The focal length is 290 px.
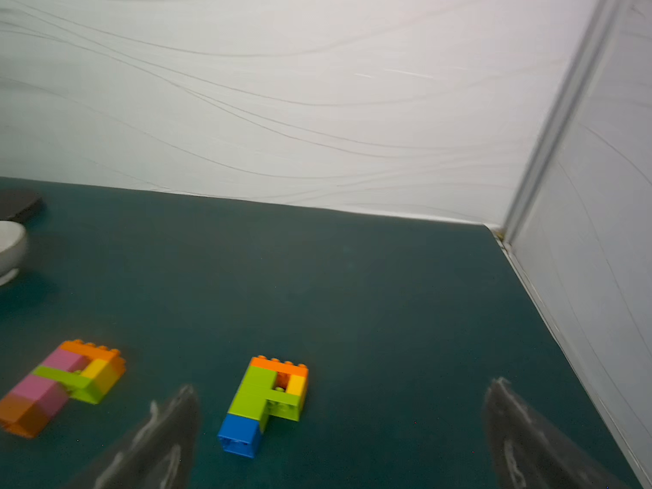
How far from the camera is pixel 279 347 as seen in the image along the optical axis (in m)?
0.39

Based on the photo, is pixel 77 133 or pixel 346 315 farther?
pixel 77 133

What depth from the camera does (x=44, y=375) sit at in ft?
1.05

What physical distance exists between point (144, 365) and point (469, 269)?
1.685ft

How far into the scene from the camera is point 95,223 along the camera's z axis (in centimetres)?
57.0

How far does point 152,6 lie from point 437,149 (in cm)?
54.4

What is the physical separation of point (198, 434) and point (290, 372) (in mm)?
106

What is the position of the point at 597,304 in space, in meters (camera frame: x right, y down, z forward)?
(0.365, 0.075, 0.376)

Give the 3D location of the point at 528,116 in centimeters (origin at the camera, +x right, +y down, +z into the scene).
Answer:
(36.7, -21.6, 50.2)

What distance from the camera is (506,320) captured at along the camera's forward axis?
1.434ft

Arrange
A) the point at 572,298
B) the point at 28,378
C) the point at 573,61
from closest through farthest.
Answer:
1. the point at 28,378
2. the point at 572,298
3. the point at 573,61

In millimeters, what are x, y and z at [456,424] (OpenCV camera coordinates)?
(146, 186, 323)

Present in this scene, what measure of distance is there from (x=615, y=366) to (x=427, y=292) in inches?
9.26

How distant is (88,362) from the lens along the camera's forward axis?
0.34m

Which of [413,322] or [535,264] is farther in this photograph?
[535,264]

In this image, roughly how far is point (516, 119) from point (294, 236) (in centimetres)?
45.5

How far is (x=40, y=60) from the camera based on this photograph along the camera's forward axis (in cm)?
54.1

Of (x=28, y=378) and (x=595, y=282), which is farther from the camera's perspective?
(x=595, y=282)

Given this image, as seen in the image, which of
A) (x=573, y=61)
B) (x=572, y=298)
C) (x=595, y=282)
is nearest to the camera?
(x=595, y=282)

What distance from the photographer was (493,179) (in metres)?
0.57

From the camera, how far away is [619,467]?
0.30 meters

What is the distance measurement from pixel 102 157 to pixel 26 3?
9.73 inches

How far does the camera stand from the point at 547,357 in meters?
0.39
